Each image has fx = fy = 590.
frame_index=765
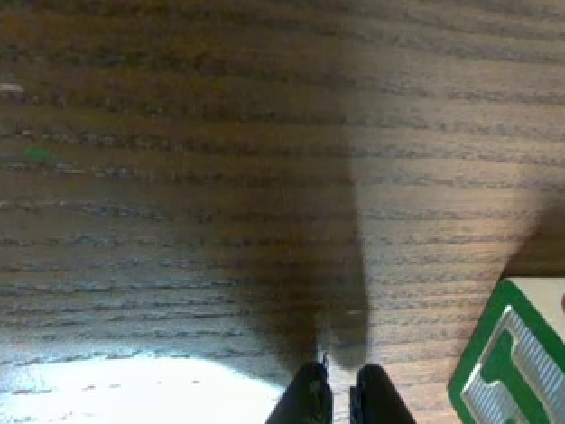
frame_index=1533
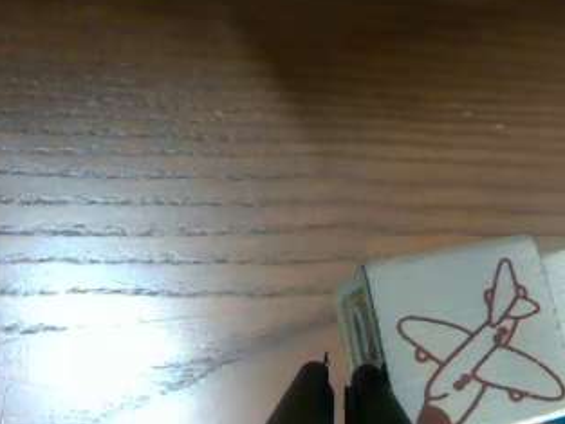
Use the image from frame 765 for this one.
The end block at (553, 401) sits 85mm from the camera.
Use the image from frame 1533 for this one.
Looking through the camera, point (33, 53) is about 138mm away.
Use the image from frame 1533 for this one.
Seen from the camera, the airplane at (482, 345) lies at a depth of 88mm.
